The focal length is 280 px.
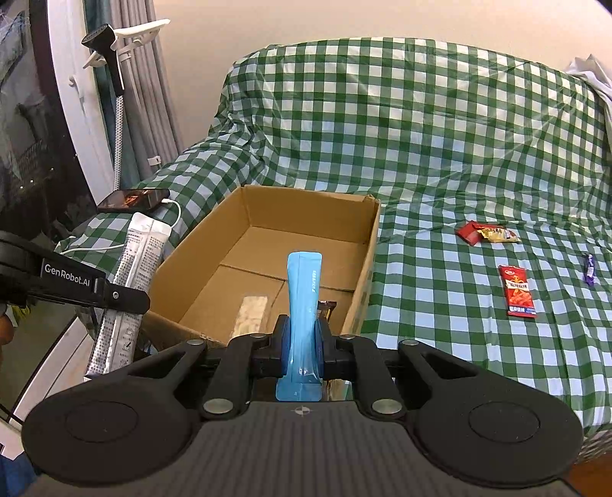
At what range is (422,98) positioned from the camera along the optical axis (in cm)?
61.2

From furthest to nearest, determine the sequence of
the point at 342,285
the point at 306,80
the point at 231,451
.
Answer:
the point at 306,80 → the point at 342,285 → the point at 231,451

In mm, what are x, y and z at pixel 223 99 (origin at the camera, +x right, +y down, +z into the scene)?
(-254, -504, 800)

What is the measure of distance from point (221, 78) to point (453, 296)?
1009mm

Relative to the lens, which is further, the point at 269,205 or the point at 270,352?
the point at 269,205

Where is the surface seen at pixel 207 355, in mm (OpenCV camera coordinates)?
(-31, 33, 87)

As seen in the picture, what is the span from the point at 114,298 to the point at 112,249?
288 millimetres

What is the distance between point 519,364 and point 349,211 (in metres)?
0.394

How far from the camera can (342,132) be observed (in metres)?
0.717

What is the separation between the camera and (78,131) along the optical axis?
2.645 feet

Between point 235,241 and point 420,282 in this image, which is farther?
point 235,241

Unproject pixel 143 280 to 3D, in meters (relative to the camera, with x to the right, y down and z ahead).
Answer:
(-0.131, 0.020, 0.209)

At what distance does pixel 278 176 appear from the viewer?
77.6cm

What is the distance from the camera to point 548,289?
41.1 cm

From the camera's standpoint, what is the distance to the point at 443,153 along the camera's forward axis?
2.131 ft

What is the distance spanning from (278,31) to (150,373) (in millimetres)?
983

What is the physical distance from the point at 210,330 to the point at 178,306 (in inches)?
2.60

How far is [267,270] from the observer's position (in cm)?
50.6

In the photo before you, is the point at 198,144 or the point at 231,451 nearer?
the point at 231,451

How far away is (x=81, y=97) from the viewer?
744mm

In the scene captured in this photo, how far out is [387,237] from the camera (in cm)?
59.2

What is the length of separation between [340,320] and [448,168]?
522mm

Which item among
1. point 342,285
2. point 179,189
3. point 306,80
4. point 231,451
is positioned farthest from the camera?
point 306,80
